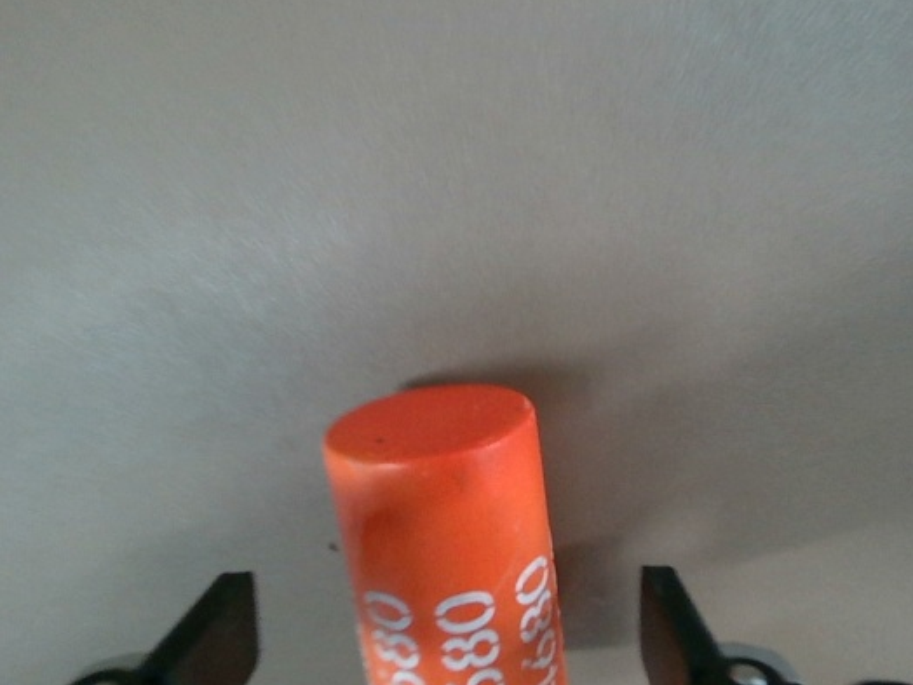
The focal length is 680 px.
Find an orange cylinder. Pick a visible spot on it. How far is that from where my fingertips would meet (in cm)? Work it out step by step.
Where the fingertips would meet: at (450, 587), depth ≈ 16.4 cm
Orange cylinder: at (436, 467), depth ≈ 12.7 cm
Ahead = object depth - fingertip depth = 12.7 - 16.4 = -3.7 cm
Right of the fingertips ≈ 0.0 cm
Down from the fingertips ≈ -3.7 cm
Total distance = √(ahead² + right² + down²) = √((-3.7)² + 0.0² + (-3.7)²) = 5.2 cm
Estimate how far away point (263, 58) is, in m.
0.153
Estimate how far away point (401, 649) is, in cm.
13.6
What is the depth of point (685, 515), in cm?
16.7
